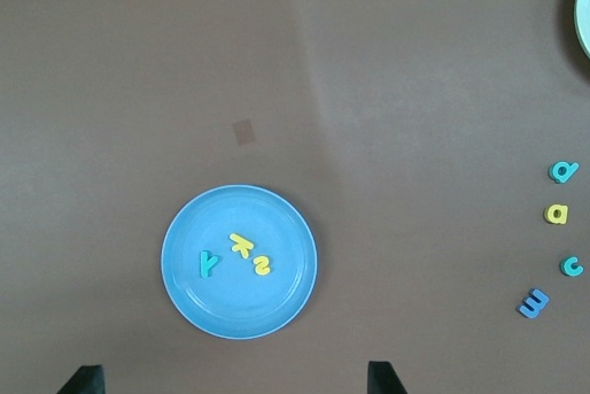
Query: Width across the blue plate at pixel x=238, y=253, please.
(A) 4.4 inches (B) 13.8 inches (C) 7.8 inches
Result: C
